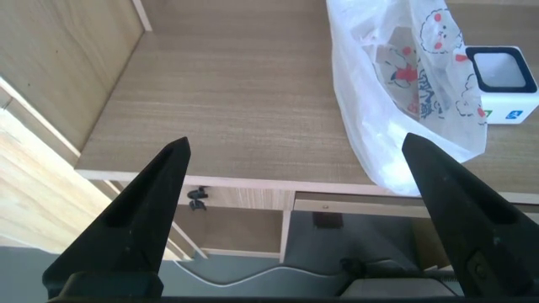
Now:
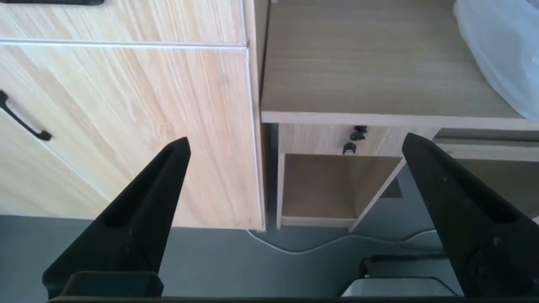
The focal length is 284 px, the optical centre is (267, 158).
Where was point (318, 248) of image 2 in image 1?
[245, 281]
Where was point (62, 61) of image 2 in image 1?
out of view
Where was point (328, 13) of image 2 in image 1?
[205, 46]
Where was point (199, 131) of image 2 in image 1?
[34, 182]
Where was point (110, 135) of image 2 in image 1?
out of view
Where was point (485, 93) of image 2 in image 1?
[342, 150]
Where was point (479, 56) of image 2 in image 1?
[340, 107]
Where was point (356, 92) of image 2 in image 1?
[193, 147]
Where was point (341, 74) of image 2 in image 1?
[186, 123]
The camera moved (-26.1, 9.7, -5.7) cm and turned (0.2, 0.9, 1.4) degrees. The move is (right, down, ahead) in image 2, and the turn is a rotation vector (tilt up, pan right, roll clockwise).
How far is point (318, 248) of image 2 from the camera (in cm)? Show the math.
Same point in image 1: (245, 281)
Lens distortion: small
With the camera's turn undone = (245, 281) rotated by (-0.2, -0.9, -1.4) degrees = (244, 283)
Disparity in x = 244 - 318 = -74 px
Pixels from centre = 244 - 267 = -23 px
Depth = (focal length * move right - pixels from centre * move ahead) / disparity = (284 * (-26.1) - (-23) * (-5.7)) / (-74) = (-7412.4 - 131.1) / (-74) = -7543.5 / (-74) = 101.9 cm
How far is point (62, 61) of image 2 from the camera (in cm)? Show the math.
Same point in image 1: out of view, so can't triangulate
Depth by eye: about 38.9 cm
